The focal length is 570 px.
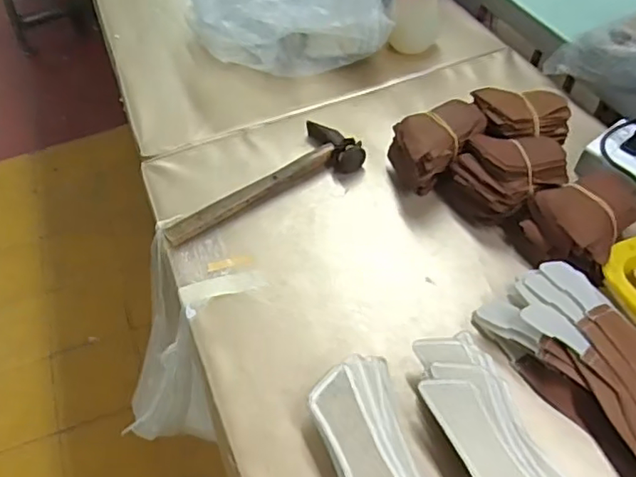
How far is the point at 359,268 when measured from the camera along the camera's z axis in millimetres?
588

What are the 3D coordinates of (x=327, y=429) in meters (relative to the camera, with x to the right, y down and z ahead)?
(0.006, 0.148, 0.447)

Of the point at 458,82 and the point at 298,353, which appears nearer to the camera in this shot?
the point at 298,353

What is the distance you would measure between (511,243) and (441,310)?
0.11m

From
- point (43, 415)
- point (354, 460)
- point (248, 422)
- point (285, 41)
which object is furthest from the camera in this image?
point (43, 415)

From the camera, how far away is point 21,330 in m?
1.37

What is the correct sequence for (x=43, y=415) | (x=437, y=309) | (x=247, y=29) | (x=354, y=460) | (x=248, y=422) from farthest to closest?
1. (x=43, y=415)
2. (x=247, y=29)
3. (x=437, y=309)
4. (x=248, y=422)
5. (x=354, y=460)

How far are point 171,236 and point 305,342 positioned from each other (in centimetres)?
19.2

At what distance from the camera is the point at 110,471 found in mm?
1161

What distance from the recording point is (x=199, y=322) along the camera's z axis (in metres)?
0.55

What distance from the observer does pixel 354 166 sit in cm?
66.3

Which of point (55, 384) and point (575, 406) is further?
point (55, 384)

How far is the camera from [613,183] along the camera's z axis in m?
0.61

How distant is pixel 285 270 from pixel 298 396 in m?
0.14

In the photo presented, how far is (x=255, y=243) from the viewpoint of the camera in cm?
60.5

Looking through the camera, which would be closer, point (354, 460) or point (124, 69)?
point (354, 460)

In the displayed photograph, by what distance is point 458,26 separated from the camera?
2.872 ft

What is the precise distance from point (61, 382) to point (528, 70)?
3.835 feet

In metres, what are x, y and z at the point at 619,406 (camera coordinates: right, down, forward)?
(0.227, 0.127, 0.462)

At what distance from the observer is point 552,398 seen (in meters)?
0.50

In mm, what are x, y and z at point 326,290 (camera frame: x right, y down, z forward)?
(7, 51, 573)

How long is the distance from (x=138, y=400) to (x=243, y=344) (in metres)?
0.28

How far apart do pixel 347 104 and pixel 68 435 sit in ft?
3.16
